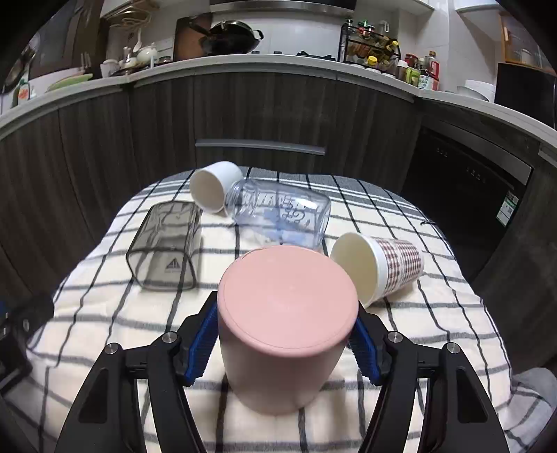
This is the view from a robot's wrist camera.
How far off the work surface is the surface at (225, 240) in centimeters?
0.0 cm
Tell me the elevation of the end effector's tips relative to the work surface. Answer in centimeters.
6.3 cm
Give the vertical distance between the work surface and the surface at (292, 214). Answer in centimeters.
3.8 cm
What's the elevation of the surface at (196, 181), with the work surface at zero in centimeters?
4.5 cm
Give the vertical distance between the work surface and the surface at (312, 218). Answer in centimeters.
3.9 cm
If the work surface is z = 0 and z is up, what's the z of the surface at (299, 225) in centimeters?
2.8 cm
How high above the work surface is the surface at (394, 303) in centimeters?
0.0 cm
